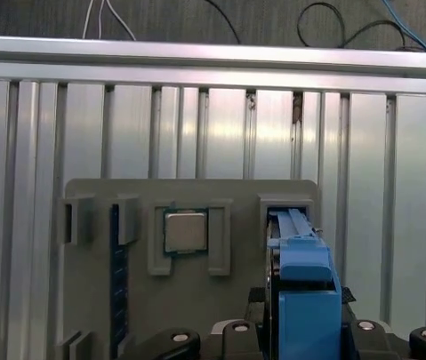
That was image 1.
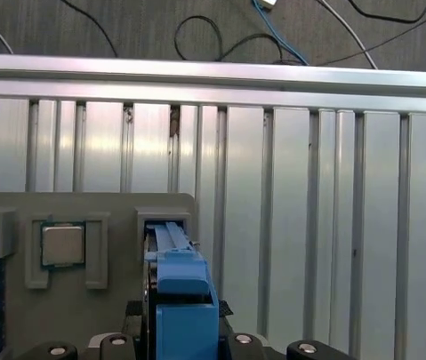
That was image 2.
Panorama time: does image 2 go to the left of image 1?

no

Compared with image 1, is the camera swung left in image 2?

no

